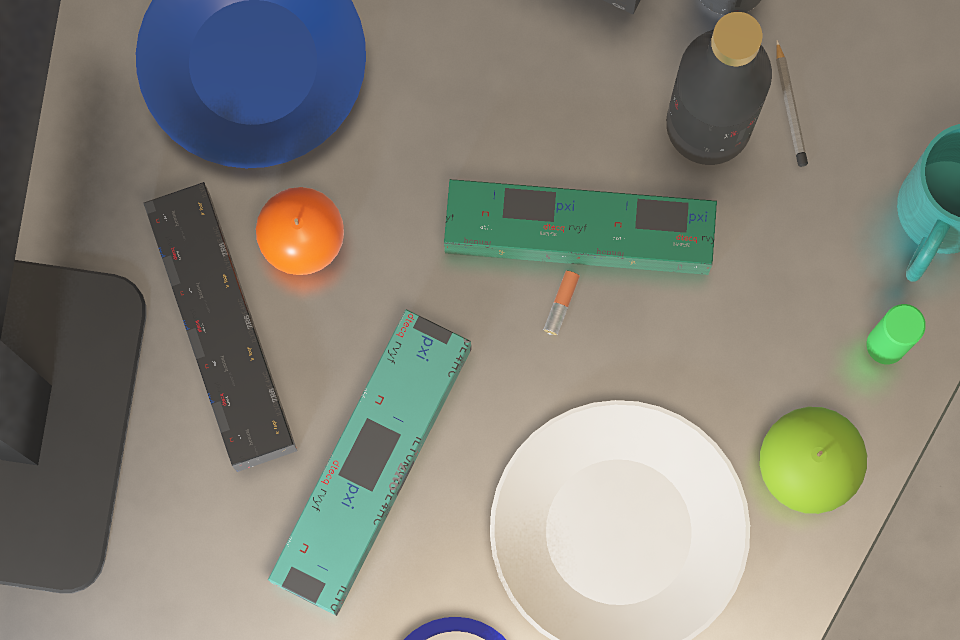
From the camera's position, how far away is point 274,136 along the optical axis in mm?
1927

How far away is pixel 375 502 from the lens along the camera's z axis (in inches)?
73.11

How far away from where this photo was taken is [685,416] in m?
1.90

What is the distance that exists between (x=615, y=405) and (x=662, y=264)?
0.333ft

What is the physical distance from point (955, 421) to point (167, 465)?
3.489ft

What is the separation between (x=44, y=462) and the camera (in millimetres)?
1891

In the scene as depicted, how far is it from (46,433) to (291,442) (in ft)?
0.56

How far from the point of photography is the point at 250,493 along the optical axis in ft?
6.22

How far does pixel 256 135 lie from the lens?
192.9 centimetres

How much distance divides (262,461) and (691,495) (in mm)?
291

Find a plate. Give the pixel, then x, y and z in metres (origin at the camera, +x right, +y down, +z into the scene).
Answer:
[620, 525], at (0.095, 0.139, 1.888)

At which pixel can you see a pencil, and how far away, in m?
(791, 107), 1.932 m

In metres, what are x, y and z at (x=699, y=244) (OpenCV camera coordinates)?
(0.148, -0.051, 1.882)

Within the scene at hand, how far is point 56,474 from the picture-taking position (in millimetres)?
1890

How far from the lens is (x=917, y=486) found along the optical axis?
8.899 feet

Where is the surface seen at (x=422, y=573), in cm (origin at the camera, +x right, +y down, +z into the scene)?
(-3.9, 17.1, 188.8)
